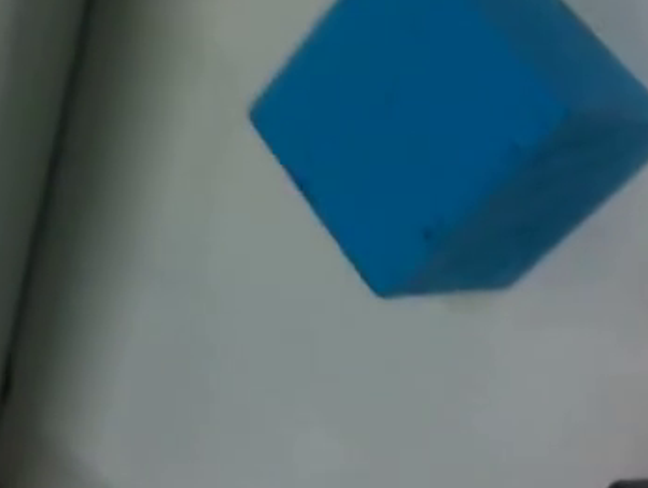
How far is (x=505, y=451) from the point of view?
0.256 meters

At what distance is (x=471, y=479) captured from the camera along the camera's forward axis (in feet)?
0.856

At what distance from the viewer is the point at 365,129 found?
0.205 m

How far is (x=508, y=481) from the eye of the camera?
0.256 m

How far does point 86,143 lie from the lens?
0.328 m

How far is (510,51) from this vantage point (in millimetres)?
188

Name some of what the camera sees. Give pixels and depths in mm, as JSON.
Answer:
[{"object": "cube", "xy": [454, 111], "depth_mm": 194}]

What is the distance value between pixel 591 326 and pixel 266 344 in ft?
0.291

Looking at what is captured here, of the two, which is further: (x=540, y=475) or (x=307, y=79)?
(x=540, y=475)

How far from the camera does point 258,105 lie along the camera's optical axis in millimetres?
220

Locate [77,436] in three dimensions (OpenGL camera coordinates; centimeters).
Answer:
(-7.3, -5.7, -33.7)

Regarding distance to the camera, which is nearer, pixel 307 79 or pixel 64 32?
pixel 307 79

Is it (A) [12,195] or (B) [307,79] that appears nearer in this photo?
(B) [307,79]

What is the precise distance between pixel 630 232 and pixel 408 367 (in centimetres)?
6.0

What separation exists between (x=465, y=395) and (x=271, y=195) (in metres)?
0.073

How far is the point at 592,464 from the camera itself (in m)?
0.247

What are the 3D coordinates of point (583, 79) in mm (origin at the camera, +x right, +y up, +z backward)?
(45, 29, -204)
